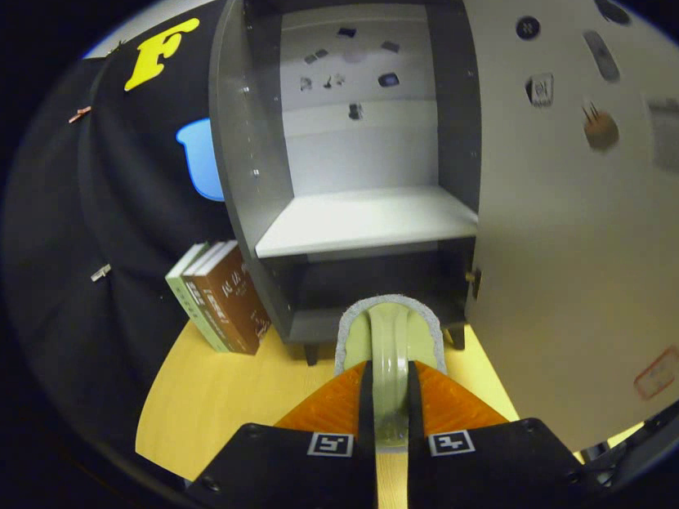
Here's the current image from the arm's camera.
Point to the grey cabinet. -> <246, 154>
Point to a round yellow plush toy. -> This image doesn't seem to have a round yellow plush toy in it.
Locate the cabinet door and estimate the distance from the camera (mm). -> <597, 277>, 128 mm
